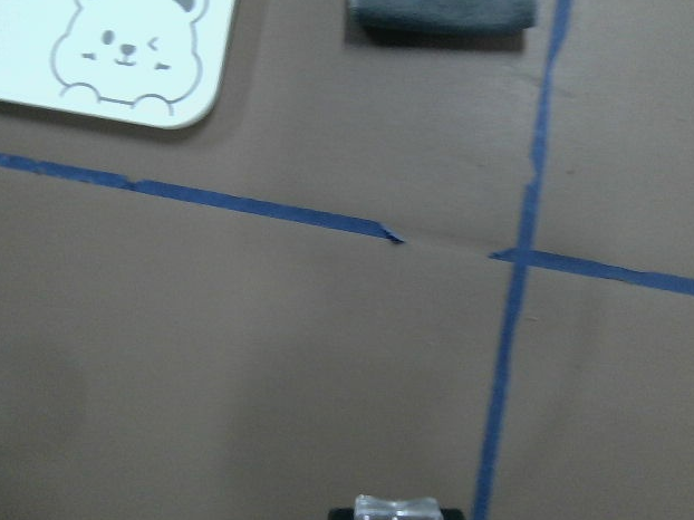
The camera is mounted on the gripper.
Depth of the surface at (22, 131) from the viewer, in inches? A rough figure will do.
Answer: 15 in.
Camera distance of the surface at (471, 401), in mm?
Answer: 317 mm.
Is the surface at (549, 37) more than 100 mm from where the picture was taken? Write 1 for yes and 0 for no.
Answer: 1
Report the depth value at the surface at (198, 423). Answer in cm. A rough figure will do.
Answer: 34 cm.
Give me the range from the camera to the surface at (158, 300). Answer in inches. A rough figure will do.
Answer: 14 in.
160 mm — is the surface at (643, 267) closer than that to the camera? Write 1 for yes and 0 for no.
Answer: 0
